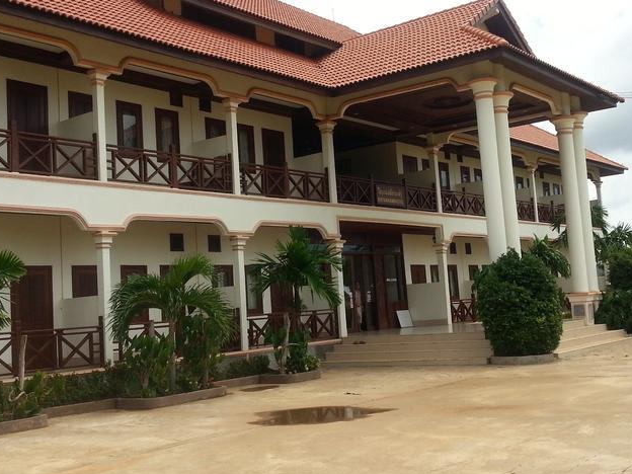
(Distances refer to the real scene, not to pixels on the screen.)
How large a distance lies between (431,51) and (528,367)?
27.4ft

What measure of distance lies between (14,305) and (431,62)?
423 inches

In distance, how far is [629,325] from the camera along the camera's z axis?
22848 mm

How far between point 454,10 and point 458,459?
1814 cm

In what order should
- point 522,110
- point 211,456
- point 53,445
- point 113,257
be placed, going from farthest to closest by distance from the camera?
point 522,110 > point 113,257 > point 53,445 > point 211,456

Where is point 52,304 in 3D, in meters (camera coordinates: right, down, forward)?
(-5.34, 1.36, 17.16)

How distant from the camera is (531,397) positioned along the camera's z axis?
12023 mm

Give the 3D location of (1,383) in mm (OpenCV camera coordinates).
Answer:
(-4763, 2213, 12897)

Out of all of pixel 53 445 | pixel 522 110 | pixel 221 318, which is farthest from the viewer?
pixel 522 110

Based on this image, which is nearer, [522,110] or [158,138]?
[158,138]

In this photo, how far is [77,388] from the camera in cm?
1450

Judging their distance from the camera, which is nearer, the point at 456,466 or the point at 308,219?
the point at 456,466

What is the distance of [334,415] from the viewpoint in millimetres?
11936

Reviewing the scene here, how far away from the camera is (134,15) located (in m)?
18.3

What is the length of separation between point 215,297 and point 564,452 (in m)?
8.55

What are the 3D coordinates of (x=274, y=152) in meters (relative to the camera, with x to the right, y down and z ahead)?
(-1.13, -2.33, 22.97)

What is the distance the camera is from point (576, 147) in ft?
81.4

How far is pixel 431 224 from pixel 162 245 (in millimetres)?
9249

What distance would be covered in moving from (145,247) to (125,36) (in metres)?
5.20

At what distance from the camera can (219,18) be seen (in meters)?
22.3

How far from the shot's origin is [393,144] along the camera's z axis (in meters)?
27.1

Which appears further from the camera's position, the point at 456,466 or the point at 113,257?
the point at 113,257

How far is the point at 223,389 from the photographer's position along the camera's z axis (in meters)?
15.8
